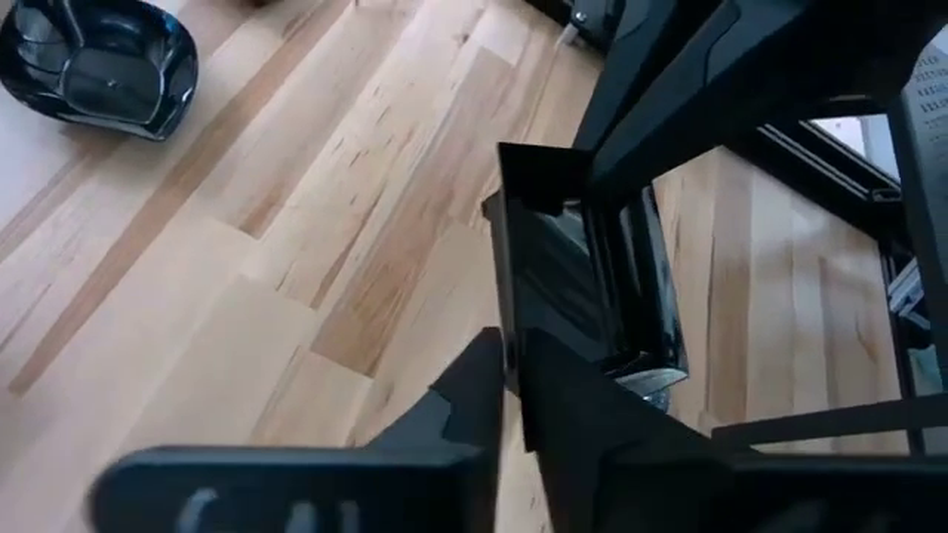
the small plate at [584, 282] from fingertips, gripper axes: Right: 1.8 cm, up: 1.0 cm, forward: 2.1 cm.
